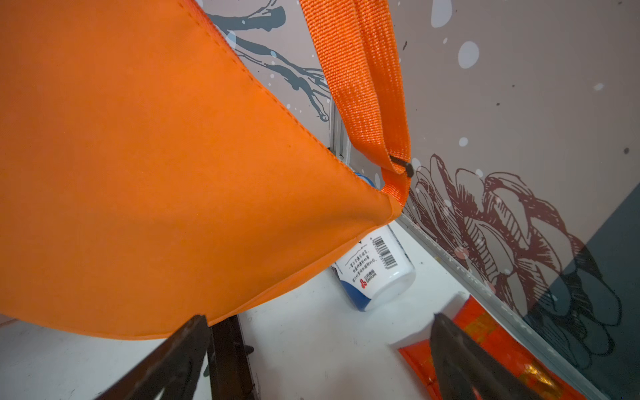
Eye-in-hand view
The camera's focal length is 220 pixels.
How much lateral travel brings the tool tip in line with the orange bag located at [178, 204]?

For the orange bag located at [178, 204]: 2.6 inches to the left.

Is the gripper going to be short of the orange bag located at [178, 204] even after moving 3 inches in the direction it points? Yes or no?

no

